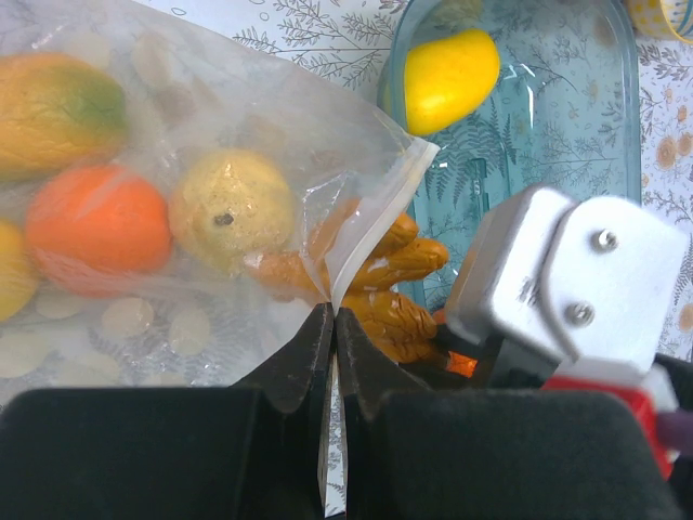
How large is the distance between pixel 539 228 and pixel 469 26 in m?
0.352

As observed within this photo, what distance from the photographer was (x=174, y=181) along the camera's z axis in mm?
271

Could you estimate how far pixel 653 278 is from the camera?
0.327 ft

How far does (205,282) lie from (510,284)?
0.252 m

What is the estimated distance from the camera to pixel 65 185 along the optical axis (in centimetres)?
23.1

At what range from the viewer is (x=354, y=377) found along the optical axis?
8.4 cm

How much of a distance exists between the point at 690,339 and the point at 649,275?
67.3 centimetres

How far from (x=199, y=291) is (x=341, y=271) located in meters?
0.187

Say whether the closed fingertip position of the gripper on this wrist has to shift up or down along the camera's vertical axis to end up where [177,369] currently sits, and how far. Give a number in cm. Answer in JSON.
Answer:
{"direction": "down", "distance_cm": 6.0}

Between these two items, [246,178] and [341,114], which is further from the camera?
[341,114]

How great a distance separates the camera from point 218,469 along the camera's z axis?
0.030m

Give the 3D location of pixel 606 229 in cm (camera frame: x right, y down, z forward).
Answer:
(6.4, -0.8, 10.0)

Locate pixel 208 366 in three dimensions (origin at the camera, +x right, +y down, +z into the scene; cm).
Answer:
(-9.8, 7.7, 32.0)

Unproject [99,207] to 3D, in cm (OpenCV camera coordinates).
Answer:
(-13.2, -3.1, 23.2)

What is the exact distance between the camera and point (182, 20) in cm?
28.3

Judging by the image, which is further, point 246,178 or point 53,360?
point 53,360

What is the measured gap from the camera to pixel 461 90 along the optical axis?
0.315 m

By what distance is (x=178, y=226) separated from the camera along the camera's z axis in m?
0.251

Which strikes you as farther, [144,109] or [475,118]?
[475,118]

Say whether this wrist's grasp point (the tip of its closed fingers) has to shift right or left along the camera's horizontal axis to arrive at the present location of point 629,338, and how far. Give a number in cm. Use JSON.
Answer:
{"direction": "right", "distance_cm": 6.8}

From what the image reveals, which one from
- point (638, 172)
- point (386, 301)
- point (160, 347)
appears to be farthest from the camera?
point (638, 172)

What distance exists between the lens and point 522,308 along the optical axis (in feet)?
0.315

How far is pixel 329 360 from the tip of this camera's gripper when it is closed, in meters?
0.055

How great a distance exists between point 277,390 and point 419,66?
0.294 m

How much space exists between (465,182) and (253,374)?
35.4 centimetres

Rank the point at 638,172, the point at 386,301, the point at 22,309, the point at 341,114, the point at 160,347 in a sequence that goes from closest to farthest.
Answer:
1. the point at 386,301
2. the point at 22,309
3. the point at 160,347
4. the point at 341,114
5. the point at 638,172

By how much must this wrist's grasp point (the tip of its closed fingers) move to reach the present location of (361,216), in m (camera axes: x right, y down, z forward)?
(0.010, -0.037, 0.019)
